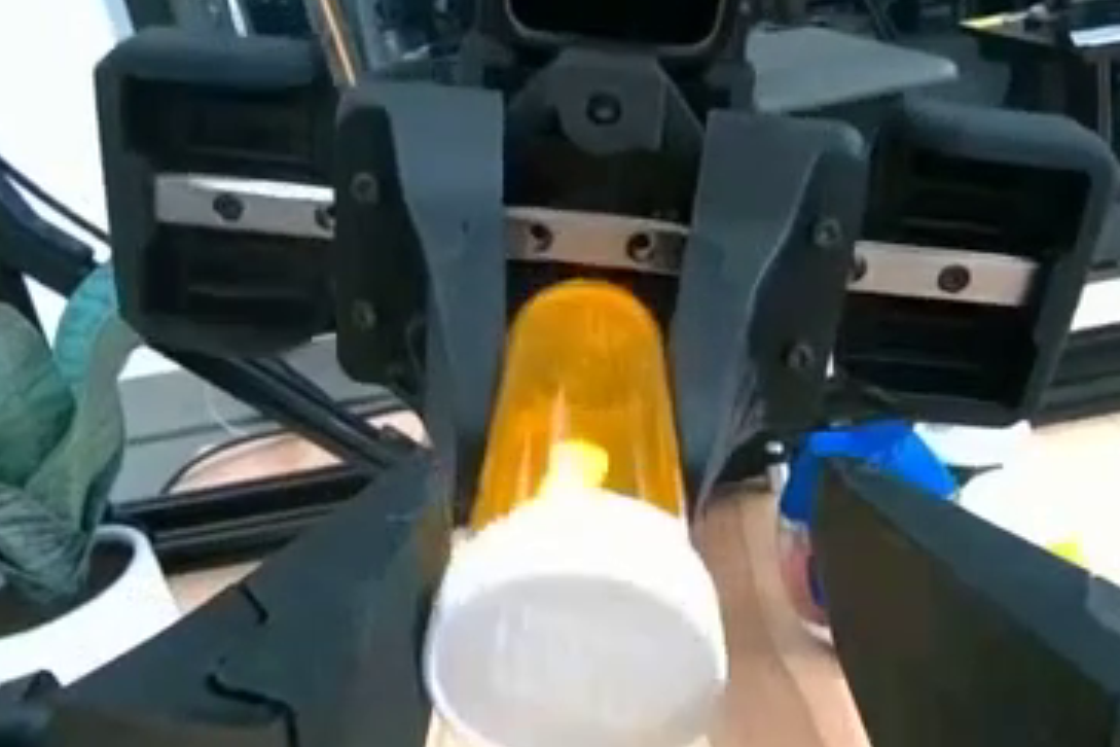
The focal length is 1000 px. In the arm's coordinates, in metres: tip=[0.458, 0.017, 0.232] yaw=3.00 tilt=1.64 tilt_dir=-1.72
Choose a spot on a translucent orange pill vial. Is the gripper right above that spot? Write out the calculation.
Translucent orange pill vial: at (578, 634)
Going straight down, the gripper lands: below the image
Error right in the image ≈ -0.008 m
Error up in the image ≈ -0.021 m, after correcting for the viewing angle (in raw pixels, the point is above the landing spot)
Image right, in the arm's axes = (cos(yaw), sin(yaw)) = (cos(3.00), sin(3.00)) = (-0.990, 0.141)
Image up, in the arm's axes = (-sin(yaw), cos(yaw)) = (-0.141, -0.990)
Move = error right * image right + error up * image up = -0.008 * (-0.990, 0.141) + (-0.021) * (-0.141, -0.990) = (0.011, 0.020) m
Target = tip + move = (0.458, 0.017) + (0.011, 0.020) = (0.469, 0.037) m
Length of the move = sqrt(0.011^2 + 0.020^2) = 0.023 m
Lined up (within 0.02 m)? 0.023 >= 0.02, so no
